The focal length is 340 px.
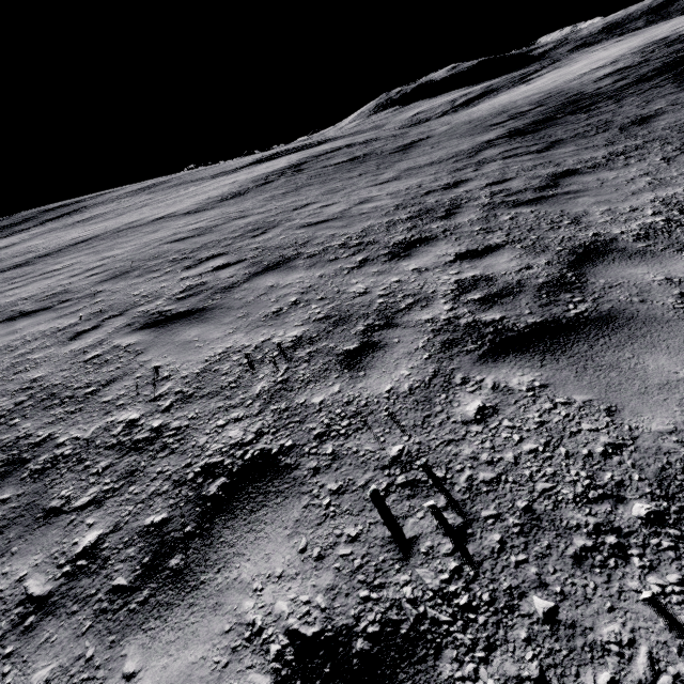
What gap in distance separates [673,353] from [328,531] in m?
2.37

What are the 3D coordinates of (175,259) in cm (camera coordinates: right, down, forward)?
(-362, -180, 745)

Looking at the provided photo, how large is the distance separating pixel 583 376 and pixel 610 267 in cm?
175

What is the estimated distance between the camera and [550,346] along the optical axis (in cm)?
245

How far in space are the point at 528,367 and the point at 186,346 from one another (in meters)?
3.21

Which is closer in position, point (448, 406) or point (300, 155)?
point (448, 406)

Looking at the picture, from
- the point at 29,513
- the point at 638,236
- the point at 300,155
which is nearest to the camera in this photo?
the point at 29,513

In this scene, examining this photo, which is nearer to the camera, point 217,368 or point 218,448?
point 218,448

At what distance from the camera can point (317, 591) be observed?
4.76 ft

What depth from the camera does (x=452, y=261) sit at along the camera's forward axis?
13.6 ft

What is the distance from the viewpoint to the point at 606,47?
27.5 meters

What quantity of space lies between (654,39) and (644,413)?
3161 centimetres

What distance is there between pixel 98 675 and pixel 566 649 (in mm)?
1768

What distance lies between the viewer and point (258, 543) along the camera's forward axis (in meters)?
1.68

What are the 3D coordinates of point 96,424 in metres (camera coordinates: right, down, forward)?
(-2.00, 0.68, 2.79)

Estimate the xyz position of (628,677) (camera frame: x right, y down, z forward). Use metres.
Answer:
(0.90, 1.05, 1.07)

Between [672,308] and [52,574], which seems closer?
[52,574]

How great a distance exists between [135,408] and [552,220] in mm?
5375

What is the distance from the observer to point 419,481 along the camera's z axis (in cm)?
177

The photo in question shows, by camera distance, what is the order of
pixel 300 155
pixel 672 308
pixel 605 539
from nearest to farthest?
pixel 605 539, pixel 672 308, pixel 300 155

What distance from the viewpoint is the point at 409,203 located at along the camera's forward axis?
284 inches

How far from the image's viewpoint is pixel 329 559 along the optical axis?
1.55 m

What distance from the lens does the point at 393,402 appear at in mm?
2291
